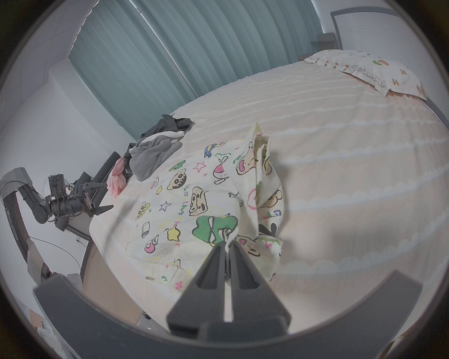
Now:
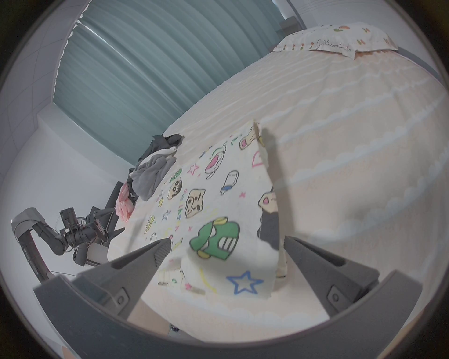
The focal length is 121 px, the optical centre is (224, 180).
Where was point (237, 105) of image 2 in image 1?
[259, 106]
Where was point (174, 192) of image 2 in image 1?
[176, 184]
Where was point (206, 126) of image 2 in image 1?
[222, 118]
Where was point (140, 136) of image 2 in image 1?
[147, 111]
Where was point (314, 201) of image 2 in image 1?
[325, 231]
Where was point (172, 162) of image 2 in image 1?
[177, 147]
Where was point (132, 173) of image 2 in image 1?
[132, 149]
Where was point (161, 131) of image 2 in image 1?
[170, 112]
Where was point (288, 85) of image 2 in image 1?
[317, 102]
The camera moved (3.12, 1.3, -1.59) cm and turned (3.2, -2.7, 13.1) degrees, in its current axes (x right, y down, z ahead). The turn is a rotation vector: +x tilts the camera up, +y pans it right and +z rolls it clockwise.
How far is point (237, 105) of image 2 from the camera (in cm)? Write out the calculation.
In image 1: (259, 106)
Lens distortion: too large to triangulate
Estimated depth ≈ 37.5 cm
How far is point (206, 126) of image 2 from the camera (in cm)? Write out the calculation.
In image 1: (222, 118)
Lens distortion: small
Without the rotation = (222, 118) rotated by (-3.2, 2.7, -13.1) degrees = (215, 128)
Disparity in x = 215 - 206 = 9 px, too small to triangulate
Estimated depth ≈ 44.0 cm
